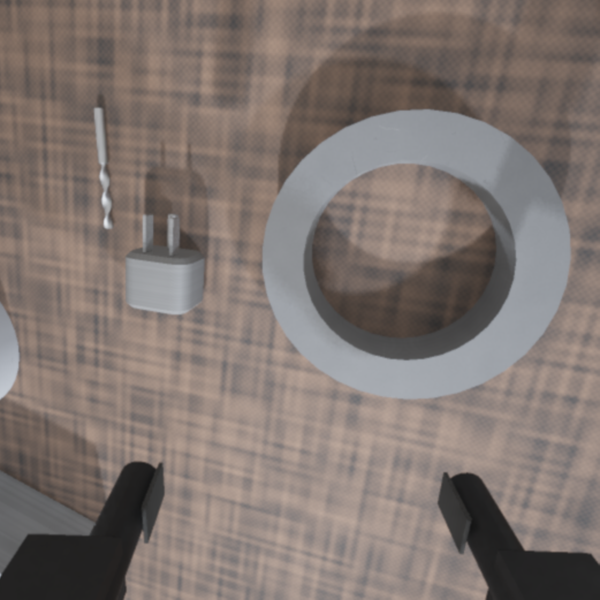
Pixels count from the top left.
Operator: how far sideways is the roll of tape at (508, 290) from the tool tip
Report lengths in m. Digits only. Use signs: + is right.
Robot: 0.076
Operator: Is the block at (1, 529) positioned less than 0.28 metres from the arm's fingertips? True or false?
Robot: true
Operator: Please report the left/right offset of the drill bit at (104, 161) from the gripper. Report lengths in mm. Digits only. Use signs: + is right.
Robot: -90
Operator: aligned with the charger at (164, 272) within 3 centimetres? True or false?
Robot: false
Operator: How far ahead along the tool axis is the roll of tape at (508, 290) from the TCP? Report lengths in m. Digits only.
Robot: 0.039
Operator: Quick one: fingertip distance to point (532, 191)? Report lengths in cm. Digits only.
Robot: 12.2
